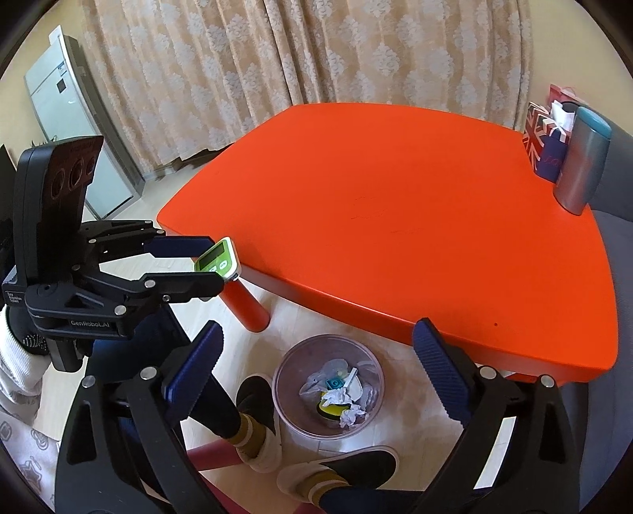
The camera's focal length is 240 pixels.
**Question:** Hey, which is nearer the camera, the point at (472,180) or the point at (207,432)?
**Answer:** point at (472,180)

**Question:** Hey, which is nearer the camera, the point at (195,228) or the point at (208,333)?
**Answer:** point at (208,333)

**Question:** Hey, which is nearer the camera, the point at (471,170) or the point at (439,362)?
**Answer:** point at (439,362)

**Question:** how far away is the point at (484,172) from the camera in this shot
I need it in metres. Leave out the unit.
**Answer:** 0.288

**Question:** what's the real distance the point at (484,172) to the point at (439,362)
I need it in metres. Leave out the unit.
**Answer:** 0.336

